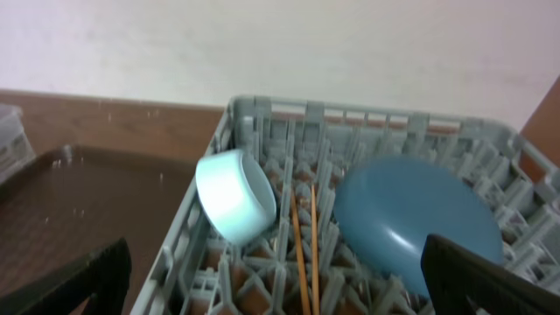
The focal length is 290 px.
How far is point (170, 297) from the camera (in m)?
0.27
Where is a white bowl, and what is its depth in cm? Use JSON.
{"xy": [236, 195], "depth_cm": 29.7}
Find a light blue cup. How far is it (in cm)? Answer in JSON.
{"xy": [403, 201], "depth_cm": 32.0}
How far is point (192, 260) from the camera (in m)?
0.32
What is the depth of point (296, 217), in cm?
39.2
